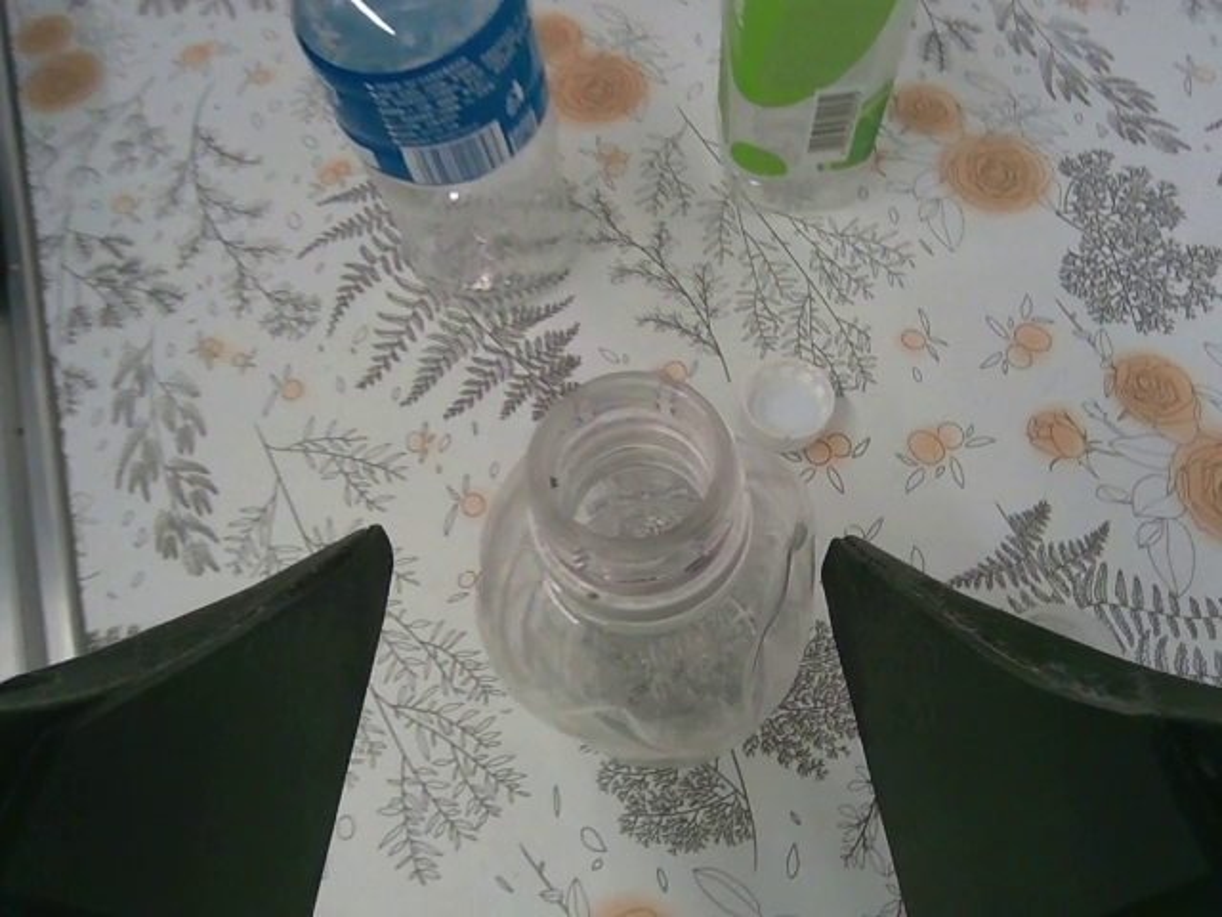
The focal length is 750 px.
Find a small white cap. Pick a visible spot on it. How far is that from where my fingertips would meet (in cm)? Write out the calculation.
Where the fingertips would meet: pixel (605, 552), depth ≈ 14.9 cm
Small white cap: pixel (791, 404), depth ≈ 26.6 cm
Forward = object depth − fingertip depth = 26.6 − 14.9 = 11.7 cm
Right of the fingertips ≈ 6.4 cm
Down from the fingertips ≈ -3.7 cm
Straight-line distance = √(forward² + right² + down²) = √(11.7² + 6.4² + (-3.7)²) = 13.8 cm
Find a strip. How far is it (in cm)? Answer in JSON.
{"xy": [29, 478], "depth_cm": 28.3}
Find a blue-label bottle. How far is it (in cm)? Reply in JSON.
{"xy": [430, 96], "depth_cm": 19.8}
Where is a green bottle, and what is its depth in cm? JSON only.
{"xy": [812, 77], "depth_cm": 23.7}
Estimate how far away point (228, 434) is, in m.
0.282
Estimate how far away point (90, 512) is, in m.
0.273
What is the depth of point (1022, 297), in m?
0.278
